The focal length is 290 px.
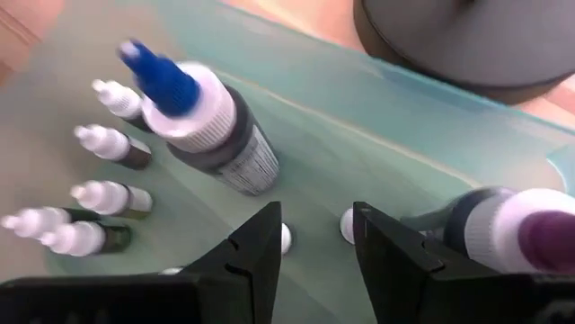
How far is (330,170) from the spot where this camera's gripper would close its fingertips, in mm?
72

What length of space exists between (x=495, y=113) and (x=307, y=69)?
0.119 meters

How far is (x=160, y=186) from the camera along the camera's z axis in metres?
0.189

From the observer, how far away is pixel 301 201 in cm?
17.6

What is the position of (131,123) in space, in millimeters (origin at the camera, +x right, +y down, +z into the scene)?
(-101, -25, 183)

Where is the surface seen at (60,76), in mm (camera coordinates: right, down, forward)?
(-177, -66, 220)

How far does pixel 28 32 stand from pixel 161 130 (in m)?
0.245

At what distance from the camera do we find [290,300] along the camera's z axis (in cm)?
16.3

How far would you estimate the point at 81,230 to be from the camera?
0.148 meters

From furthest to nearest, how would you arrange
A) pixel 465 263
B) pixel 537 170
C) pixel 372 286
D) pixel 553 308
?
pixel 537 170, pixel 372 286, pixel 465 263, pixel 553 308

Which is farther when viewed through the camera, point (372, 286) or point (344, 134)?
point (344, 134)

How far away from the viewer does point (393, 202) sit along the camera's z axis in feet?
0.556

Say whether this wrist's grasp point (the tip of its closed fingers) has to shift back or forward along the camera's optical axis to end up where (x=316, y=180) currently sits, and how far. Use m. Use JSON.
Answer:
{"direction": "forward", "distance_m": 0.069}

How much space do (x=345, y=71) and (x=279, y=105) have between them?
4.9cm

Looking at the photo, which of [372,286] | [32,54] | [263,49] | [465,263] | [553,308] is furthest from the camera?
[32,54]

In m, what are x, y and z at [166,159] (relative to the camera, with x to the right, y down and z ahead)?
(-0.083, -0.002, 0.193)

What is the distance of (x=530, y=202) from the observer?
72 mm

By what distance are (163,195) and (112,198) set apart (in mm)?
35

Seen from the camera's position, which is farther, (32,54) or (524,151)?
(32,54)

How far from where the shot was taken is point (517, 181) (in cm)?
16.4

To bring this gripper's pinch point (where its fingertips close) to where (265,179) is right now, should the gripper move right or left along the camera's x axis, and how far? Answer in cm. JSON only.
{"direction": "left", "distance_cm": 2.5}

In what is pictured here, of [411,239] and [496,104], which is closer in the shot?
[411,239]

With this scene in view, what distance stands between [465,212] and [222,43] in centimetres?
18.9

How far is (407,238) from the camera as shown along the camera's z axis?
0.074 metres

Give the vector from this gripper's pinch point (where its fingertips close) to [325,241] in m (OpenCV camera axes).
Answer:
(0.008, 0.026, 0.059)

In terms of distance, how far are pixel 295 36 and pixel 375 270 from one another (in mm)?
171

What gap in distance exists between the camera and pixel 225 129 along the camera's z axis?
0.324 feet
